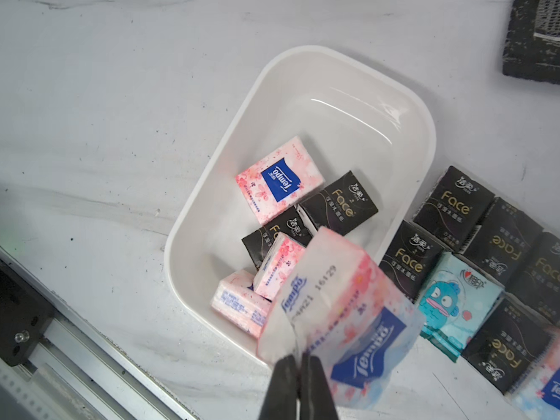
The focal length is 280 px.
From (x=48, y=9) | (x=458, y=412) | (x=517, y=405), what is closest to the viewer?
(x=517, y=405)

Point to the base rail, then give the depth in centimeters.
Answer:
[78, 353], 32.3 centimeters

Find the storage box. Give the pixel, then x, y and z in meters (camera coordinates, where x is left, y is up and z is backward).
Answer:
(341, 124), at (-0.066, 0.085, -0.299)

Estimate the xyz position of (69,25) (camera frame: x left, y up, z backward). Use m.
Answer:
(0.265, 0.219, -0.382)

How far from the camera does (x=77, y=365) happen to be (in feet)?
1.056

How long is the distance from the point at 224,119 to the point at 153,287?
0.620ft

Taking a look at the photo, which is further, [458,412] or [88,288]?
[88,288]

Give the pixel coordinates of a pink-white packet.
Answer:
(341, 319)

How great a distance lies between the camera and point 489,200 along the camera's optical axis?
0.250 meters

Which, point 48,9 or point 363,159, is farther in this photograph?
point 48,9

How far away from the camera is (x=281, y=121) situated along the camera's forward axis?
12.28 inches

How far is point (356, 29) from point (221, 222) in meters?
0.249

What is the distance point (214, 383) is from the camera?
29.4cm

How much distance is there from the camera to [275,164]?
0.280m

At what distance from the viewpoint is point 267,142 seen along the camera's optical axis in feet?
1.018

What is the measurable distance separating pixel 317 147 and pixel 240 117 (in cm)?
8.9

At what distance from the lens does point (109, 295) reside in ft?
1.068

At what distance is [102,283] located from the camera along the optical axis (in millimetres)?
329

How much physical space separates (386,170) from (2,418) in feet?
1.569

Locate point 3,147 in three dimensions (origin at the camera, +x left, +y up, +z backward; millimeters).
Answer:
(339, 72, -374)
